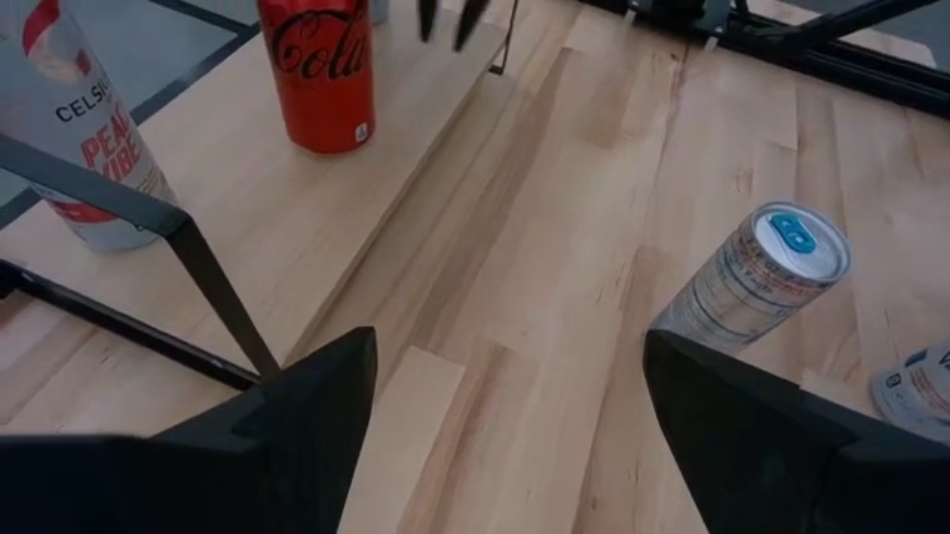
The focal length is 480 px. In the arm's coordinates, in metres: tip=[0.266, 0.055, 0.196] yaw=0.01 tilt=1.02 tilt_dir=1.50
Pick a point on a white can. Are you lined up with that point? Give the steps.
White can: at (909, 386)
Where the gripper would land, going straight down: (451, 531)
Gap right in the picture ~ 0.307 m
Gap up in the picture ~ 0.089 m
Picture right, in the arm's axes = (cos(yaw), sin(yaw)) = (cos(0.01), sin(0.01)) = (1.000, 0.010)
Picture up, in the arm's axes = (-sin(yaw), cos(yaw)) = (-0.010, 1.000)
Move = gap right * picture right + gap up * picture up = 0.307 * (1.000, 0.010) + 0.089 * (-0.010, 1.000) = (0.306, 0.092) m
New position = tip + move = (0.266, 0.055) + (0.306, 0.092) = (0.572, 0.147) m
Distance to move = sqrt(0.306**2 + 0.092**2) = 0.320 m
Lined up (within 0.02 m)? 0.320 >= 0.02, so no
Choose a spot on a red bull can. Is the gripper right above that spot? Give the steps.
Red bull can: at (780, 260)
Where the gripper would land, going straight down: (451, 531)
Gap right in the picture ~ 0.150 m
Gap up in the picture ~ 0.101 m
Picture right, in the arm's axes = (cos(yaw), sin(yaw)) = (cos(0.01), sin(0.01)) = (1.000, 0.010)
Picture up, in the arm's axes = (-sin(yaw), cos(yaw)) = (-0.010, 1.000)
Move = gap right * picture right + gap up * picture up = 0.150 * (1.000, 0.010) + 0.101 * (-0.010, 1.000) = (0.149, 0.103) m
New position = tip + move = (0.266, 0.055) + (0.149, 0.103) = (0.415, 0.158) m
Distance to move = sqrt(0.149**2 + 0.103**2) = 0.181 m
Lined up (within 0.02 m)? 0.181 >= 0.02, so no
